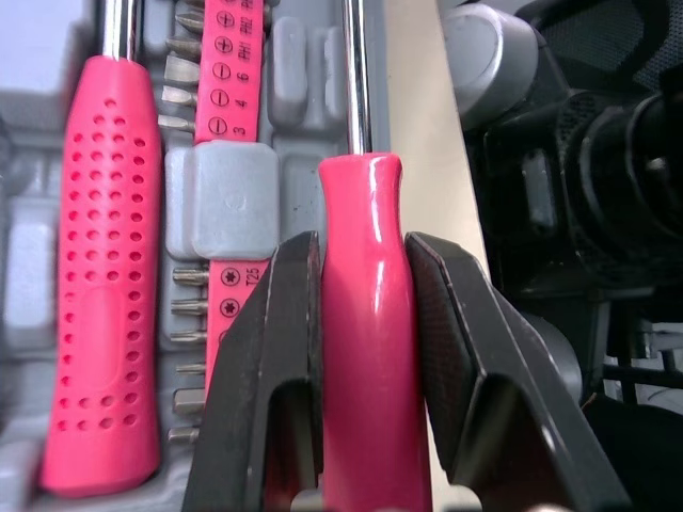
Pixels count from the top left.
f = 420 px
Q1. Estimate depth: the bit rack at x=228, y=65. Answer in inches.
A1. 4.3 inches

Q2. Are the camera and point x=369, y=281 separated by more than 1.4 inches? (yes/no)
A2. yes

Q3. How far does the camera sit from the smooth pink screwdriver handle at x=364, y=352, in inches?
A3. 3.0 inches

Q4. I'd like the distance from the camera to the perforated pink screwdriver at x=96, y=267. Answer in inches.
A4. 3.6 inches

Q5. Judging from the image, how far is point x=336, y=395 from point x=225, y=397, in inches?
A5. 1.0 inches

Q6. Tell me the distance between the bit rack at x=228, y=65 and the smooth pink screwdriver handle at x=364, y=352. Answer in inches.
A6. 3.2 inches

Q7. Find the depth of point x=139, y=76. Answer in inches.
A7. 4.0 inches

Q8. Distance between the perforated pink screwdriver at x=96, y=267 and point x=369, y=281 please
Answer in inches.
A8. 2.4 inches

